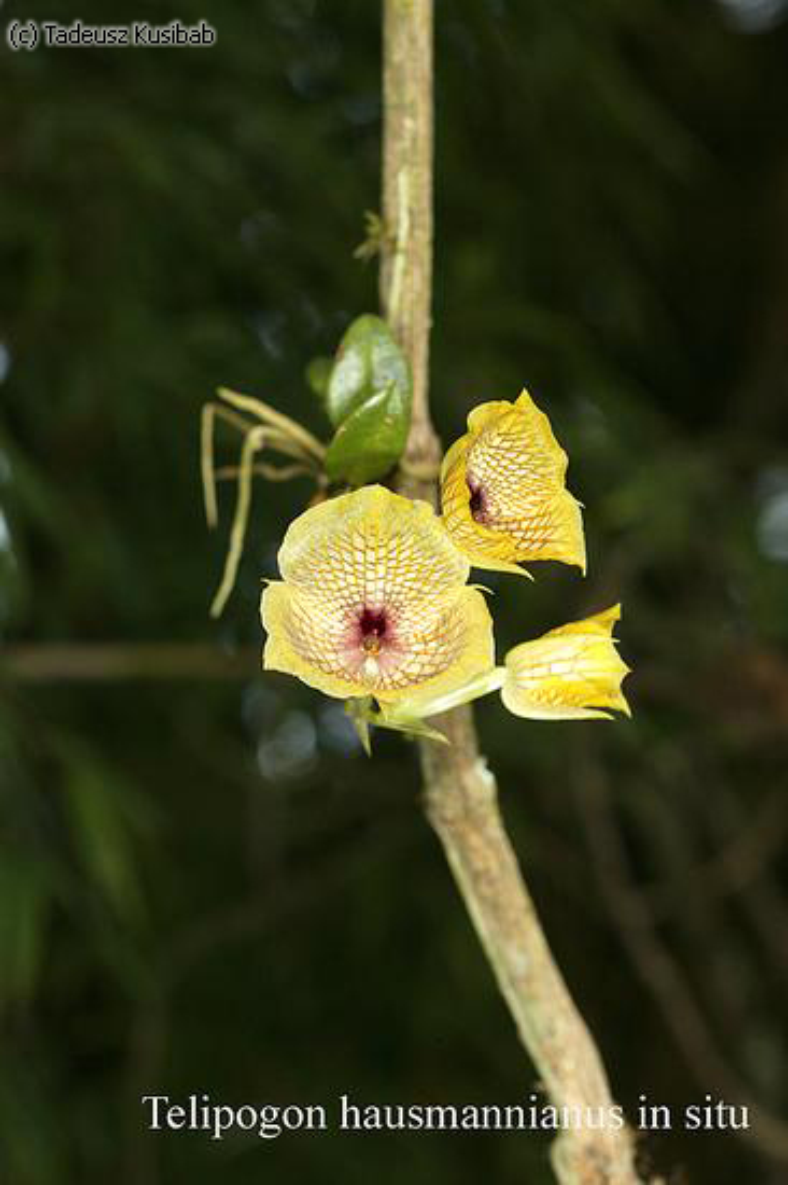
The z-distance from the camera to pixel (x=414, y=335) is 30.1 cm.
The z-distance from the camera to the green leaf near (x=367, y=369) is 29.0 cm.
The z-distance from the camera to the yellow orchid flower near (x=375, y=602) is 27.5 cm.
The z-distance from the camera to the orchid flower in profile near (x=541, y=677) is 28.1 cm.
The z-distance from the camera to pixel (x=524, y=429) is 27.8 cm.
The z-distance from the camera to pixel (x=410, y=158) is 29.6 cm.
